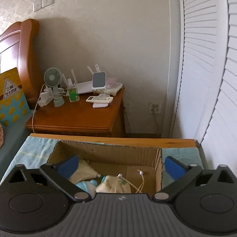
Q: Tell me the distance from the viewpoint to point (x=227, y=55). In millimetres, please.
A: 185 mm.
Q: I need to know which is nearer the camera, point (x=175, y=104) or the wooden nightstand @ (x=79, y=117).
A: The wooden nightstand @ (x=79, y=117).
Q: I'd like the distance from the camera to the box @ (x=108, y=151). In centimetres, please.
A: 27.8 cm.
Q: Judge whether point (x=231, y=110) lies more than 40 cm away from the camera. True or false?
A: False.
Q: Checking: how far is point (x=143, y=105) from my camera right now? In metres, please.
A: 0.912 m.
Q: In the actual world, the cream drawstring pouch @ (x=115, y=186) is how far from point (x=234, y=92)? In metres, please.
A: 0.279 m.
